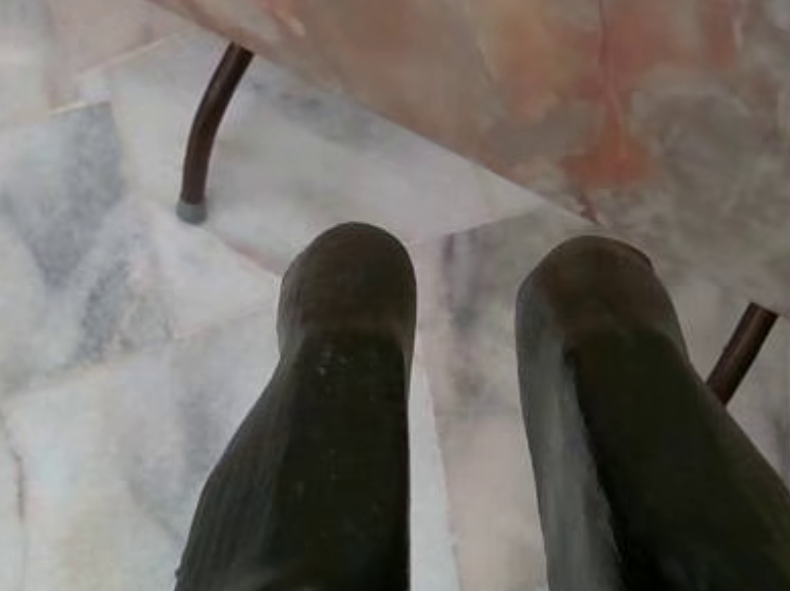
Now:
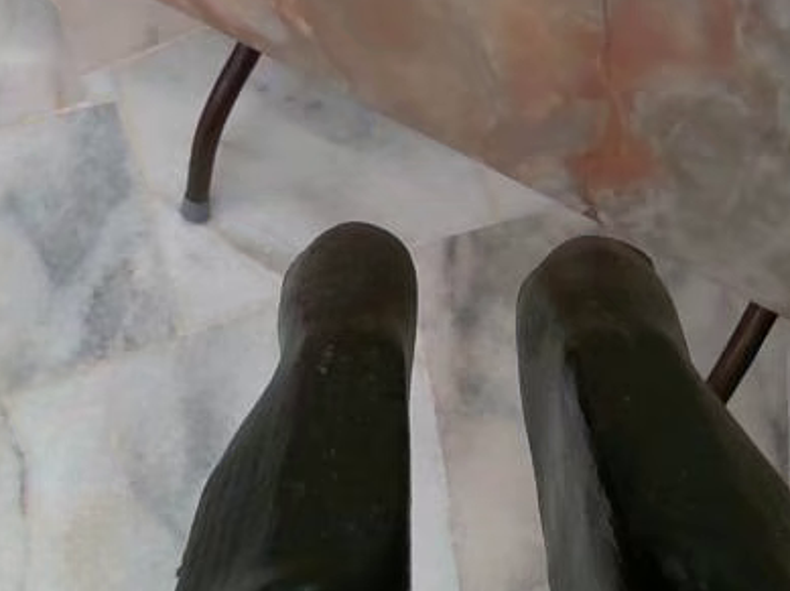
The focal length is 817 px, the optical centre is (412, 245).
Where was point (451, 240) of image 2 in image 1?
[449, 239]
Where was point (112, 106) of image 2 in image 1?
[107, 106]
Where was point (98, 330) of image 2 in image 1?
[94, 332]
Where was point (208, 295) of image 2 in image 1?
[204, 296]
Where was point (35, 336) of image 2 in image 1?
[31, 339]
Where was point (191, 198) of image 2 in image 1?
[187, 198]
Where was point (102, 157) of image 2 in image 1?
[97, 157]
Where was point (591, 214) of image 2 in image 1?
[589, 214]
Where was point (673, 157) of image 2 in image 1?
[671, 158]
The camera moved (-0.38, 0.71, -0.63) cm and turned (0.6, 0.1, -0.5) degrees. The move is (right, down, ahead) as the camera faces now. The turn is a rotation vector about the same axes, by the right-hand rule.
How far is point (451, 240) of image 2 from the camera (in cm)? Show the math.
Match in image 1: (449, 239)
Lens distortion: small
Corrected for the turn = (449, 239) rotated by (-0.6, -0.1, 0.5) degrees = (448, 248)
Parallax in y = 248 - 240 = 8 px, too small to triangulate
Depth ~ 75.9 cm
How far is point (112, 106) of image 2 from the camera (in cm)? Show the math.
Match in image 1: (107, 106)
Lens distortion: small
Corrected for the turn = (107, 106) rotated by (-0.6, -0.1, 0.5) degrees = (107, 112)
Parallax in y = 112 - 106 = 6 px, too small to triangulate
Depth ~ 80.1 cm
